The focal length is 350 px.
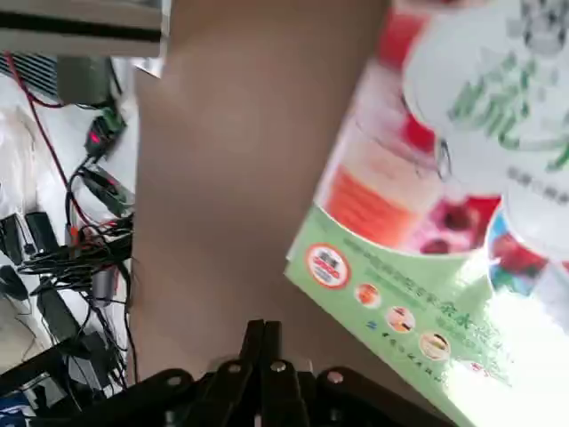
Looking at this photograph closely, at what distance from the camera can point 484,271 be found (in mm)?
155

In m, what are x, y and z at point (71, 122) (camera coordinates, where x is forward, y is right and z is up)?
(0.459, -0.288, 0.125)

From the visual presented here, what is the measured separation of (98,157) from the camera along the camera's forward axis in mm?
435

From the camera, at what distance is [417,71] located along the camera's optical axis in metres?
0.148

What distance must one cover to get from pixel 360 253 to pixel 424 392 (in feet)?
0.291

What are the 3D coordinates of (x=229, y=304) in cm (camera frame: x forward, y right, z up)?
(36.5, -5.9, -9.5)

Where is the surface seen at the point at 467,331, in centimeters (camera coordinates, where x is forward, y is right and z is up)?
(16.8, 9.0, -5.7)

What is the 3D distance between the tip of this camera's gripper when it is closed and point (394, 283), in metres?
0.075

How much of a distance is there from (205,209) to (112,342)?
0.415 m

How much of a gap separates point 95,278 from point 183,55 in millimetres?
365

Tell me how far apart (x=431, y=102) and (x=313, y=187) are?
12.3 centimetres

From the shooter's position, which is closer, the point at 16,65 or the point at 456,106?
the point at 456,106

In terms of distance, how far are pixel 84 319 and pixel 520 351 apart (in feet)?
2.361

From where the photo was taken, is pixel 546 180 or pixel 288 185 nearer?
pixel 546 180

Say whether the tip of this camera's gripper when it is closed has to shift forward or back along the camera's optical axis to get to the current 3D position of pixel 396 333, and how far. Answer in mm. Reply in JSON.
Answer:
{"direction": "forward", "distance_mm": 40}

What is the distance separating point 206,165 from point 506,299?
0.833 ft

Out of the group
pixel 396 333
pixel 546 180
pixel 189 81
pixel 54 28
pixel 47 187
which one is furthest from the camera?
pixel 47 187

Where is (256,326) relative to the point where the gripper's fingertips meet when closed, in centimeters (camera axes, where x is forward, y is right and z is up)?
(-1.3, -0.4, 0.8)

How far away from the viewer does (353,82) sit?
0.219 metres

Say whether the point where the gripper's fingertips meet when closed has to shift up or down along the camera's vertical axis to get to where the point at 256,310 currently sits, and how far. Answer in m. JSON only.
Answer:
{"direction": "down", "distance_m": 0.040}

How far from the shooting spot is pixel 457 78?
0.139 m

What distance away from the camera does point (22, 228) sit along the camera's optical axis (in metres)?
0.678

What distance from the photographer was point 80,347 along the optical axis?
634mm

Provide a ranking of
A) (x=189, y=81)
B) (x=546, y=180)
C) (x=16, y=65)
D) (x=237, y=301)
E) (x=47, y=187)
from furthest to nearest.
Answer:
1. (x=47, y=187)
2. (x=16, y=65)
3. (x=237, y=301)
4. (x=189, y=81)
5. (x=546, y=180)

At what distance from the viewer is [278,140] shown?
265 millimetres

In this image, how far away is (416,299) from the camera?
0.591 feet
